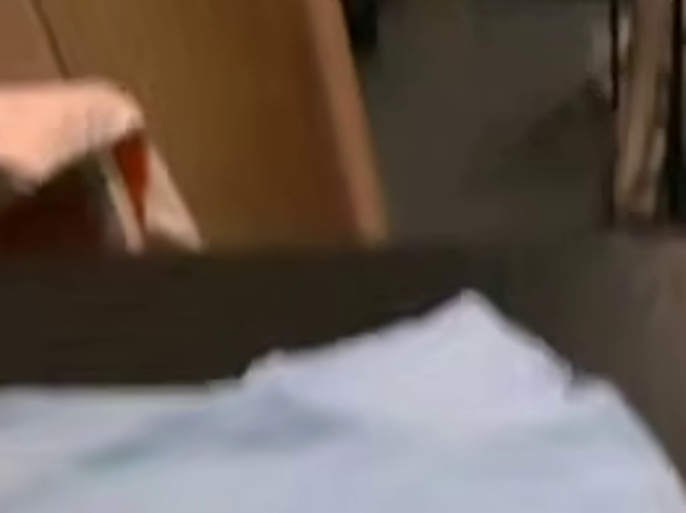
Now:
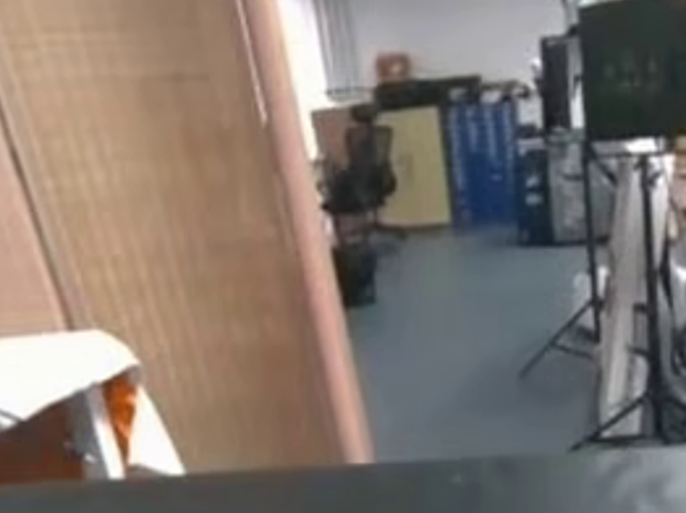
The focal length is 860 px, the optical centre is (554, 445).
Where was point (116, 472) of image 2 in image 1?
[134, 240]
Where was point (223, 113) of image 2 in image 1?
out of view
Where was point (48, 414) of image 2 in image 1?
[63, 179]
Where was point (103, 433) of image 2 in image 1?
[119, 199]
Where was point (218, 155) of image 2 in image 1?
out of view
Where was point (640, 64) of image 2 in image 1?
out of view
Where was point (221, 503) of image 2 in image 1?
[257, 279]
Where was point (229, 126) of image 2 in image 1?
out of view
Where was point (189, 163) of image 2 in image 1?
out of view
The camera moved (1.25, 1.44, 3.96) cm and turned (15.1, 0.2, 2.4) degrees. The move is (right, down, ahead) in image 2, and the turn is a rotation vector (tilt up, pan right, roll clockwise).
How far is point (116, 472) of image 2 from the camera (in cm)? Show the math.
Same point in image 1: (134, 240)
Lens distortion: small
Corrected for the turn = (134, 240) rotated by (-15.1, -0.2, -2.4) degrees = (137, 487)
Shift in x = 137 − 116 = 21 px
Pixels from centre = 137 − 554 = -417 px
Depth = (focal length × move right − pixels from centre × move ahead) ÷ shift = (860 × 1.25 − (-417) × 3.96) ÷ 21 = (1075 − (-1651.32)) ÷ 21 = 2726.32 ÷ 21 = 129.8 cm
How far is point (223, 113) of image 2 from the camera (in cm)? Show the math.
Same point in image 1: out of view, so can't triangulate
Depth by eye ≈ 175.8 cm
